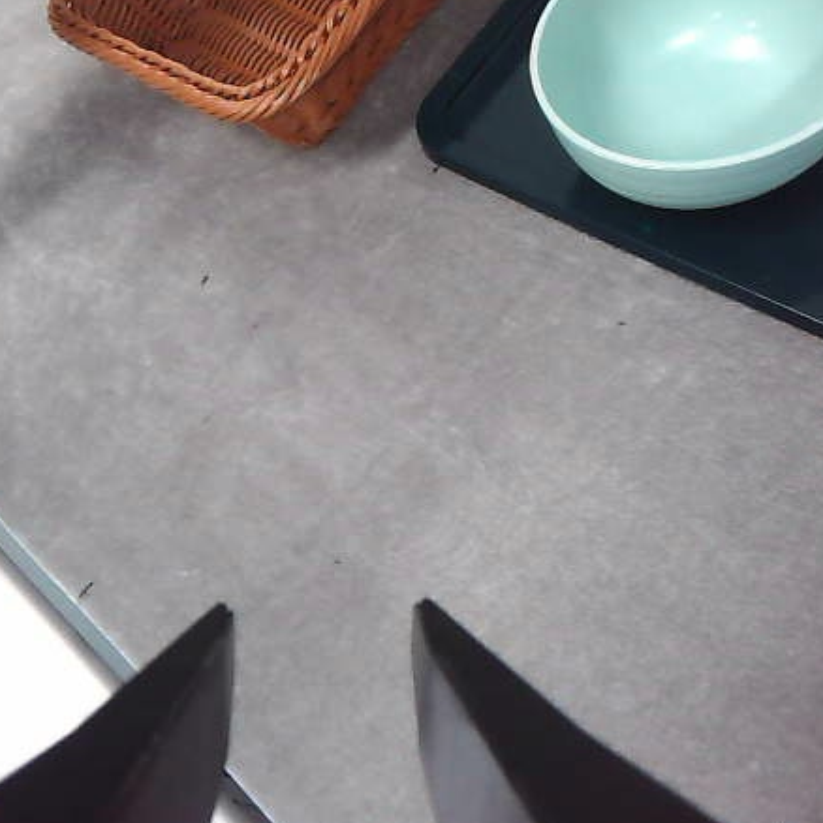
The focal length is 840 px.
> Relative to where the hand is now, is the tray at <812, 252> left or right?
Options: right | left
right
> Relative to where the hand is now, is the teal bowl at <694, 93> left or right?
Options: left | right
right
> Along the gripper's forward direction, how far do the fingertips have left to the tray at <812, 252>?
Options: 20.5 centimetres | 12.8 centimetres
20.5 centimetres
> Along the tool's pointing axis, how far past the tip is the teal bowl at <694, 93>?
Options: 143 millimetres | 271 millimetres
271 millimetres
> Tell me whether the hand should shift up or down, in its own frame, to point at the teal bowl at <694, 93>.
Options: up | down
up
